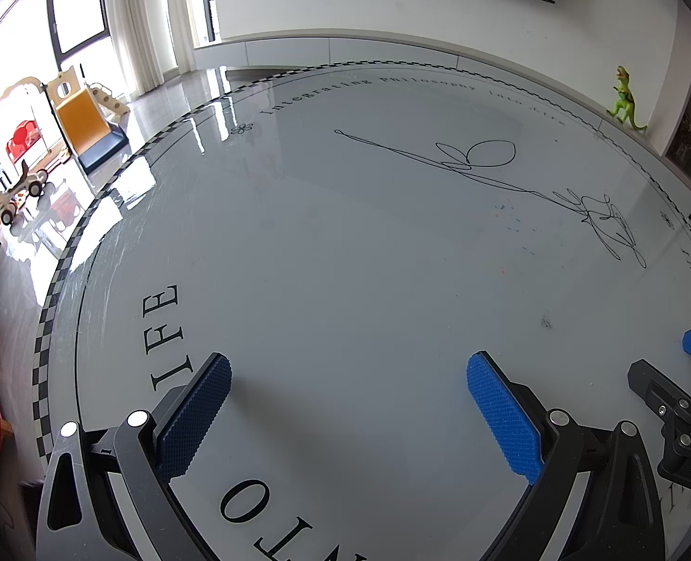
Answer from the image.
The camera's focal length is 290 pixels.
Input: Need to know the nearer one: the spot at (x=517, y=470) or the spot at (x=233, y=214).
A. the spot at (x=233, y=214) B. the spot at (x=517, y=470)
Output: B.
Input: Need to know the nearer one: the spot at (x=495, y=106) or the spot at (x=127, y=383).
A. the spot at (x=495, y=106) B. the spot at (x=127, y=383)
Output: B.
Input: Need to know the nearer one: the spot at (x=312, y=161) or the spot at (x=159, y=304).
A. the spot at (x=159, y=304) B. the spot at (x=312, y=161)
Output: A.
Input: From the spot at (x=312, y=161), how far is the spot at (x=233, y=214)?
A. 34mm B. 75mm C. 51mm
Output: B.
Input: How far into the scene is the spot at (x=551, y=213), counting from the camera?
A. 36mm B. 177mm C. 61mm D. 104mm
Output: B.
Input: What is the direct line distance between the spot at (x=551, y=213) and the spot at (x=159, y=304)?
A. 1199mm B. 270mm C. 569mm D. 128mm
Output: B.
